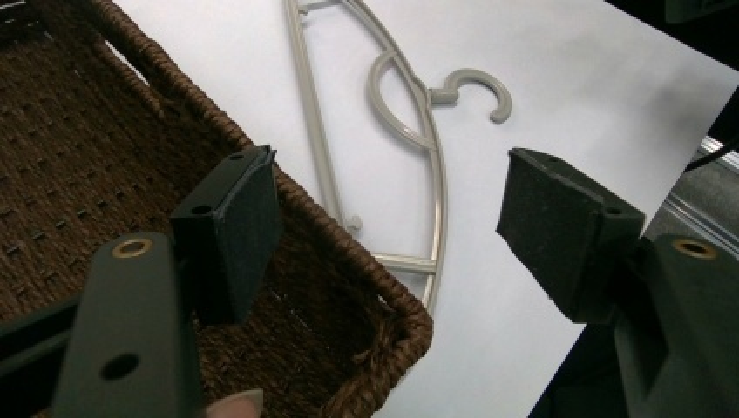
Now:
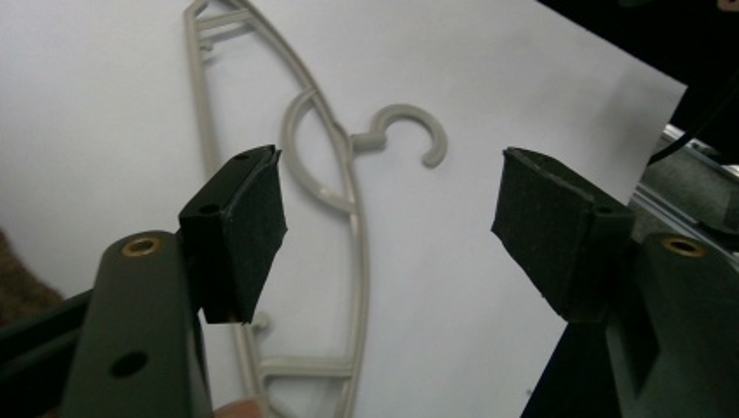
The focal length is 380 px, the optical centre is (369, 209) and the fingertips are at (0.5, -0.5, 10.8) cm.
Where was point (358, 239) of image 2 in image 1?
[437, 172]
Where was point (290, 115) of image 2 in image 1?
[374, 70]
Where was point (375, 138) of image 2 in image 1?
[449, 94]
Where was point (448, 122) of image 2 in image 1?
[513, 88]
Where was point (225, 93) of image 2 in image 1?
[318, 50]
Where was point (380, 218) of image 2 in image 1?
[455, 157]
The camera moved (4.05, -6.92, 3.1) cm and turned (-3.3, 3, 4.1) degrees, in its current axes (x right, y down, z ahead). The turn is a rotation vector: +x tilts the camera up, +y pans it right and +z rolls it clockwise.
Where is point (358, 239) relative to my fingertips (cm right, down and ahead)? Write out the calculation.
Same point in image 1: (437, 172)
Lens distortion: small
With the camera's turn undone = (437, 172) rotated by (3.3, -3, -4.1) degrees = (413, 146)
Parallax in y = 146 - 239 = -93 px
Pixels from centre = 146 - 209 = -63 px
Depth = (focal length * move down - pixels from centre * move ahead) / parallax = (380 * (-6.92) - (-63) * 3.1) / (-93) = (-2629.6 - (-195.3)) / (-93) = -2434.3 / (-93) = 26.2 cm
Right of the camera = (x - centre x) * depth / focal length = (358 - 369) * 26.2 / 380 = -0.8 cm
Down from the camera = (y - centre y) * depth / focal length = (239 - 209) * 26.2 / 380 = 2.1 cm
From the fingertips = (right, down, depth) - fingertips = (-0.8, 2.1, 26.2) - (0.5, -0.5, 10.8) = (-1.3, 2.6, 15.4) cm
Between the fingers? no
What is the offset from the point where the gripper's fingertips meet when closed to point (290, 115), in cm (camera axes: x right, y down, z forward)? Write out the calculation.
Same point in image 1: (374, 70)
Lens distortion: small
With the camera's turn undone = (374, 70) rotated by (3.3, -3, -4.1) degrees = (343, 45)
Parallax in y = 45 - 115 = -70 px
Pixels from centre = 45 - 209 = -164 px
Depth = (focal length * move down - pixels from centre * move ahead) / parallax = (380 * (-6.92) - (-164) * 3.1) / (-70) = (-2629.6 - (-508.4)) / (-70) = -2121.2 / (-70) = 30.3 cm
Right of the camera = (x - centre x) * depth / focal length = (290 - 369) * 30.3 / 380 = -6.3 cm
Down from the camera = (y - centre y) * depth / focal length = (115 - 209) * 30.3 / 380 = -7.5 cm
From the fingertips = (right, down, depth) - fingertips = (-6.3, -7.5, 30.3) - (0.5, -0.5, 10.8) = (-6.8, -7.0, 19.5) cm
Between the fingers? no
